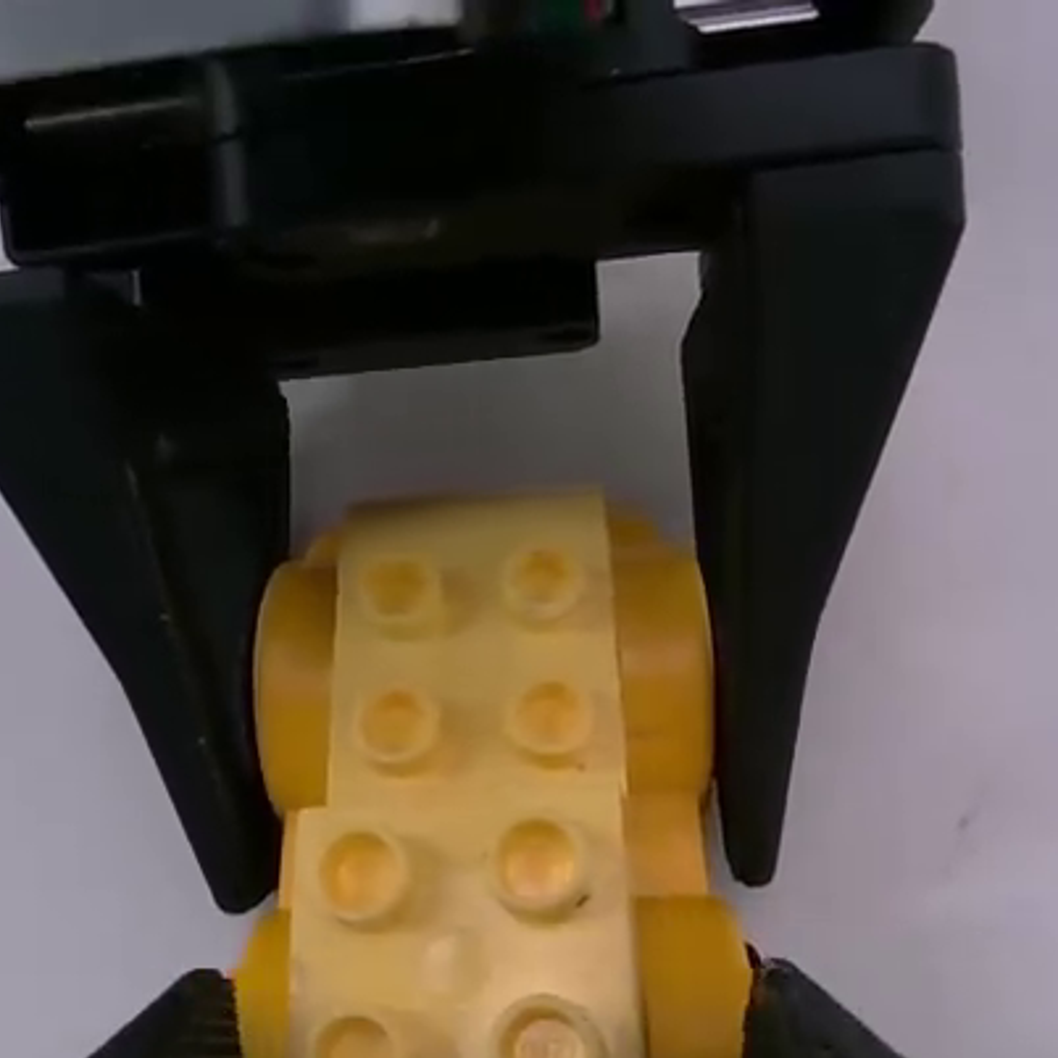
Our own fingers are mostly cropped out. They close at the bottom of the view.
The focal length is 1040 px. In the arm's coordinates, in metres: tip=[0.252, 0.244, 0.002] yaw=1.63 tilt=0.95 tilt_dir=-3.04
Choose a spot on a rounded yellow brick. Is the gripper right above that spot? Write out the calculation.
Rounded yellow brick: at (551, 1051)
Spot straight below the gripper: (489, 1022)
Error right in the image: about 0.006 m
Error up in the image: about -0.003 m
Image right, in the arm's axes = (cos(yaw), sin(yaw)) = (cos(1.63), sin(1.63)) = (-0.059, 0.998)
Image up, in the arm's axes = (-sin(yaw), cos(yaw)) = (-0.998, -0.059)
Move = error right * image right + error up * image up = 0.006 * (-0.059, 0.998) + (-0.003) * (-0.998, -0.059) = (0.003, 0.006) m
Goal = tip + move = (0.252, 0.244) + (0.003, 0.006) = (0.255, 0.250) m
Distance to move = sqrt(0.003^2 + 0.006^2) = 0.007 m
Lined up (within 0.02 m)? 0.007 < 0.02, so yes
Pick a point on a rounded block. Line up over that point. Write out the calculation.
Rounded block: at (540, 867)
Spot straight below the gripper: (489, 1022)
Error right in the image: about 0.005 m
Error up in the image: about 0.014 m
Image right, in the arm's axes = (cos(yaw), sin(yaw)) = (cos(1.63), sin(1.63)) = (-0.059, 0.998)
Image up, in the arm's axes = (-sin(yaw), cos(yaw)) = (-0.998, -0.059)
Move = error right * image right + error up * image up = 0.005 * (-0.059, 0.998) + 0.014 * (-0.998, -0.059) = (-0.014, 0.004) m
Goal = tip + move = (0.252, 0.244) + (-0.014, 0.004) = (0.238, 0.248) m
Distance to move = sqrt((-0.014)^2 + 0.004^2) = 0.015 m
Lined up before the move (within 0.02 m)? 0.015 < 0.02, so yes
